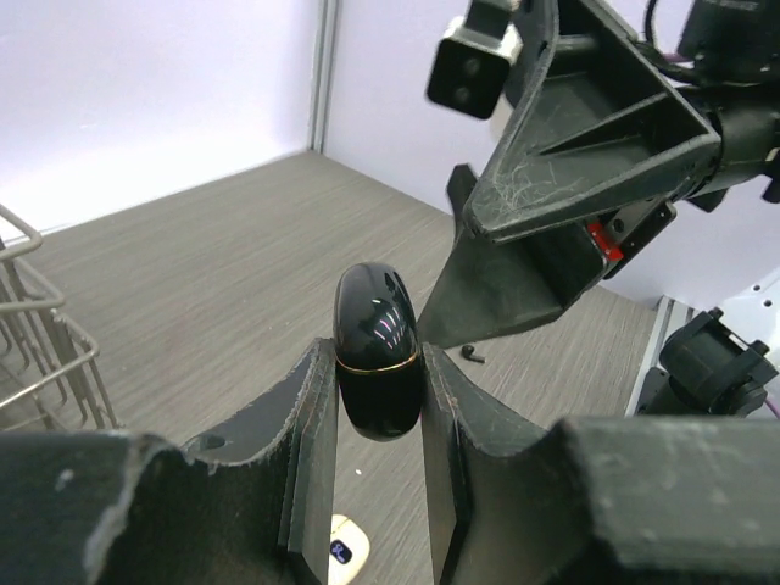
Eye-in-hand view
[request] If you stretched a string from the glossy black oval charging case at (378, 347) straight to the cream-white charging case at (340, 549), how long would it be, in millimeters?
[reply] Estimated: 287 millimeters.
